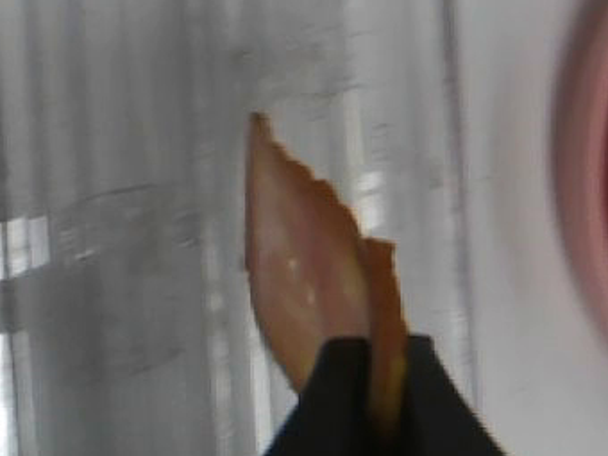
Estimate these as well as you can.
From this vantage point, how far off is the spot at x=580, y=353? It's about 11.5 inches away.
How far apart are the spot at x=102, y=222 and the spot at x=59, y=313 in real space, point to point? The distance is about 1.1 inches.
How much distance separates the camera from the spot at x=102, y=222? It's 10.0 inches away.
